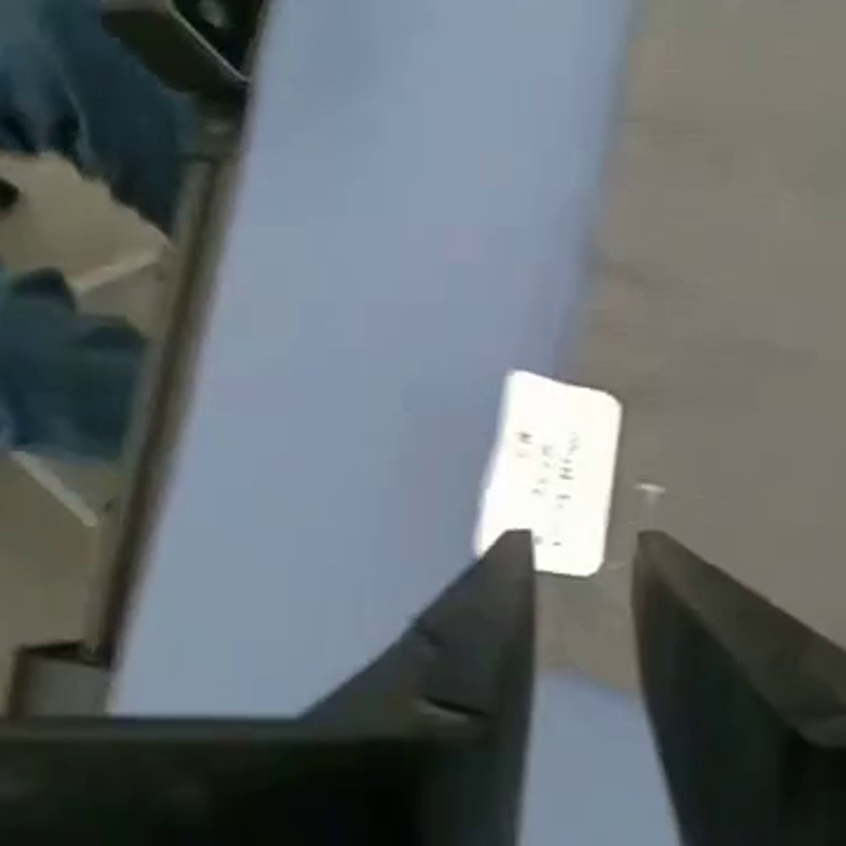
How far off are the gripper fingertips from the small white tag?
a: 12.3 inches
b: 6.9 inches
c: 22.2 inches
d: 3.8 inches
Answer: d
